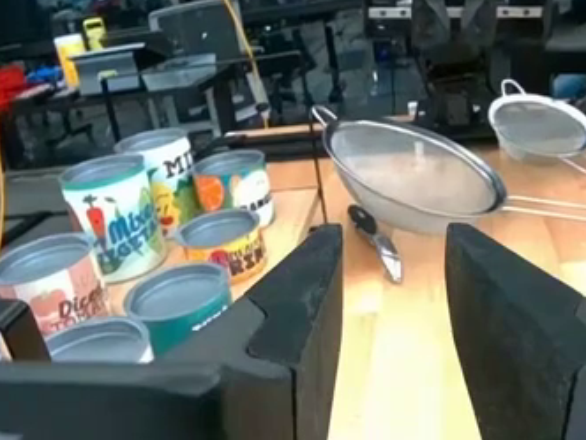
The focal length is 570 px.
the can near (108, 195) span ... 9.7 cm
